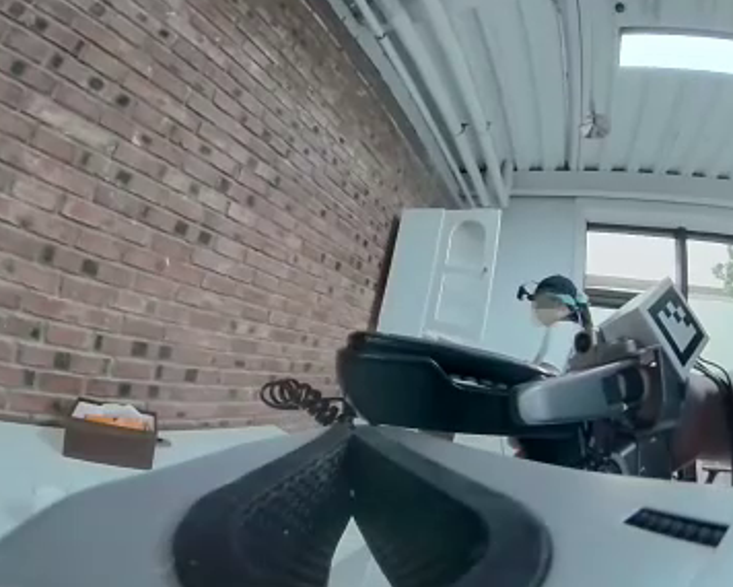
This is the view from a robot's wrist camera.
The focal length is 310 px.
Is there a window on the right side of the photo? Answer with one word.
Yes
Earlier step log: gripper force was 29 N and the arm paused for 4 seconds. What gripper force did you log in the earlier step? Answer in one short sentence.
The gripper force I logged was 29 N.
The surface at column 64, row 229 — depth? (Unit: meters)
0.525 m
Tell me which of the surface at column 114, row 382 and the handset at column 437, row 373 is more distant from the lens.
the surface at column 114, row 382
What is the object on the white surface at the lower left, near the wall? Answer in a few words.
A small brown open box
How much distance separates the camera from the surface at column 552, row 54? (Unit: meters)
1.439 m
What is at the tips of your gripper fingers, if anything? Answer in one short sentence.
My fingertips are right at a black, phone-like object with a coiled cord.
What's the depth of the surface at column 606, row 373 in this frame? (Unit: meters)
0.170 m
